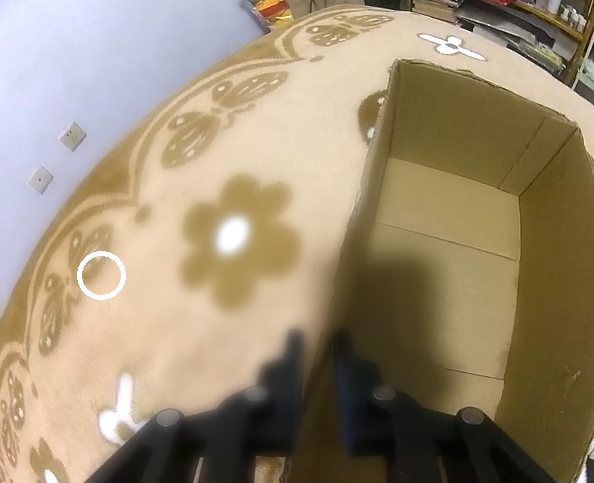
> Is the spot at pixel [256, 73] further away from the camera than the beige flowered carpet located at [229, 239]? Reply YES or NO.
YES.
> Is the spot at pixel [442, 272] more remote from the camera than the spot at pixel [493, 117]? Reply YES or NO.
YES.
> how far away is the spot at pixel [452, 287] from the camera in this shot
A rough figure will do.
Depth: 19 cm.
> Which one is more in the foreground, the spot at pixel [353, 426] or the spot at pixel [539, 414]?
The spot at pixel [353, 426] is closer to the camera.
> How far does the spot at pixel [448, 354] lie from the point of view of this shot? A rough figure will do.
17 cm from the camera.
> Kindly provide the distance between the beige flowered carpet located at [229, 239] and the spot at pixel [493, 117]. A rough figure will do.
Best guess: 23 cm.
